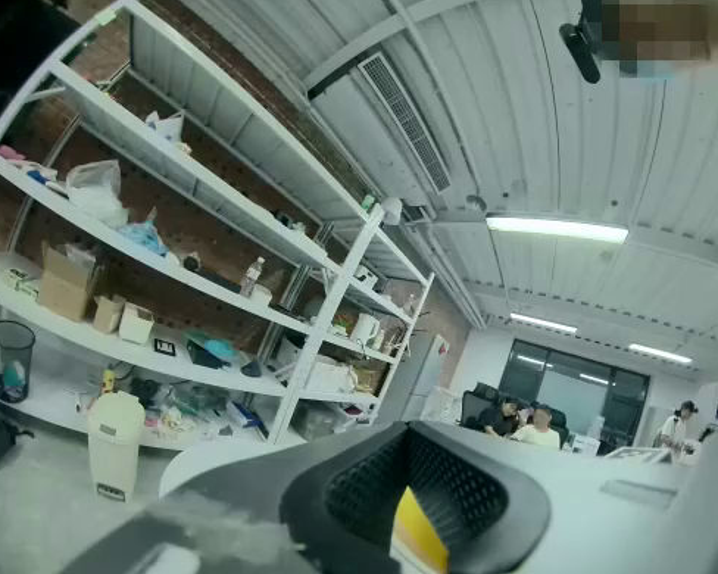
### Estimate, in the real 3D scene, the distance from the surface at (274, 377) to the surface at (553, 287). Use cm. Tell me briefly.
Straight-line distance, the surface at (274, 377) to the surface at (553, 287): 370.4 cm.

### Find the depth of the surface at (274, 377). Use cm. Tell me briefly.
The z-distance from the camera to the surface at (274, 377) is 135.2 cm.

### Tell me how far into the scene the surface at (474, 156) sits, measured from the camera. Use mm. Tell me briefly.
The z-distance from the camera to the surface at (474, 156) is 1649 mm.

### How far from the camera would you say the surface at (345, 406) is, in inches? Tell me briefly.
The depth of the surface at (345, 406) is 68.6 in.

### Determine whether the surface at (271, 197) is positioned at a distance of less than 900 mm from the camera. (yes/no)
No.

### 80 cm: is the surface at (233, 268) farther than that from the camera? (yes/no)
Yes.

